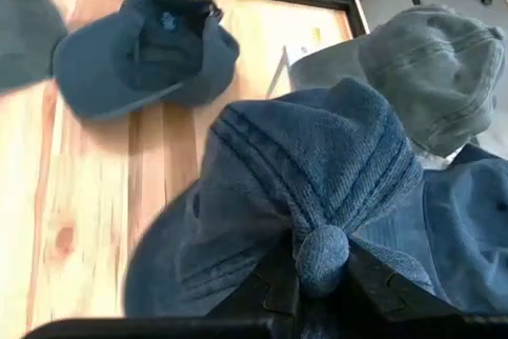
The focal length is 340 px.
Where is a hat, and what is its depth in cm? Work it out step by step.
Location: (155, 55)
Edges: (54, 67), (234, 39)
Size in the image = sqrt((234 - 54)^2 + (67 - 39)^2) = 182 px
Physical size: about 24.9 cm
Depth = focal length * physical size / size in the image = 340 * 24.9 / 182 = 46.5 cm
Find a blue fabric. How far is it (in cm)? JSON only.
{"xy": [311, 172], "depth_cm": 8.7}
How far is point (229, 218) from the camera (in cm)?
10.8
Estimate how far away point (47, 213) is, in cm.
38.6
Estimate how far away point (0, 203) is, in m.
0.375
